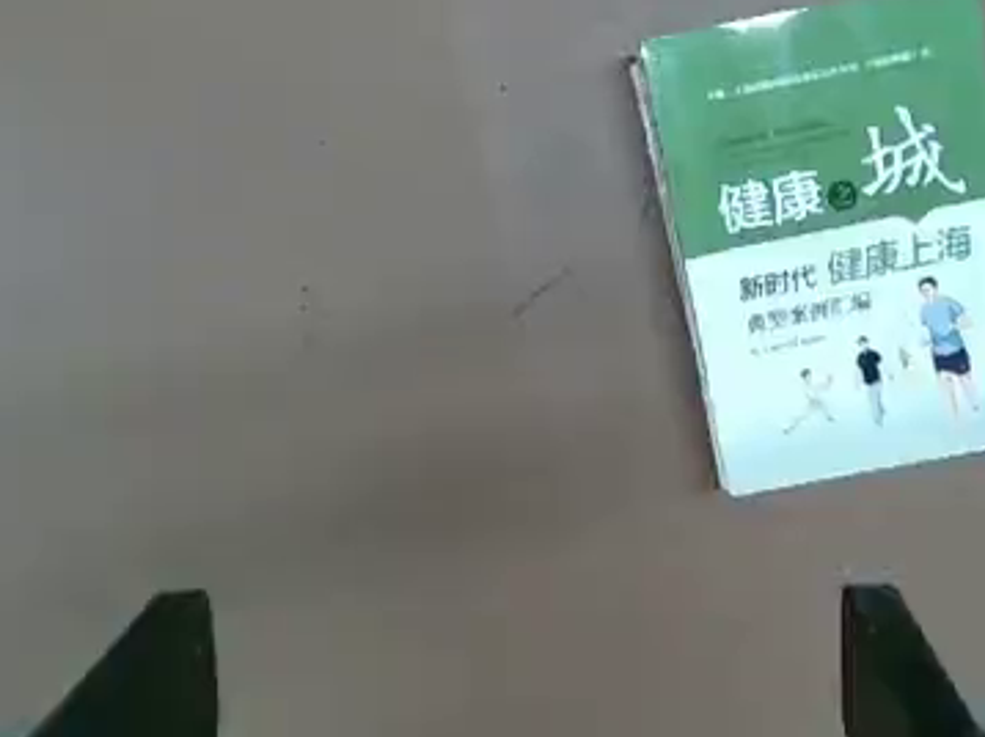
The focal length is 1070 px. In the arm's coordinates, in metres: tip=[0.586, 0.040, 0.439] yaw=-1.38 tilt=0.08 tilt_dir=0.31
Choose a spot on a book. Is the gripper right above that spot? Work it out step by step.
Book: pixel (826, 147)
Where the gripper would land: (590, 289)
Offset right in the picture ≈ 0.121 m
Offset up in the picture ≈ 0.074 m
Picture right, in the arm's axes = (cos(yaw), sin(yaw)) = (cos(-1.38), sin(-1.38)) = (0.190, -0.982)
Picture up, in the arm's axes = (-sin(yaw), cos(yaw)) = (0.982, 0.190)
Move = offset right × picture right + offset up × picture up = 0.121 × (0.190, -0.982) + 0.074 × (0.982, 0.190) = (0.096, -0.105) m
Target = tip + move = (0.586, 0.040) + (0.096, -0.105) = (0.682, -0.065) m
Length of the move = √(0.096² + (-0.105)²) = 0.142 m
Lined up (within 0.02 m)? 0.142 ≥ 0.02, so no
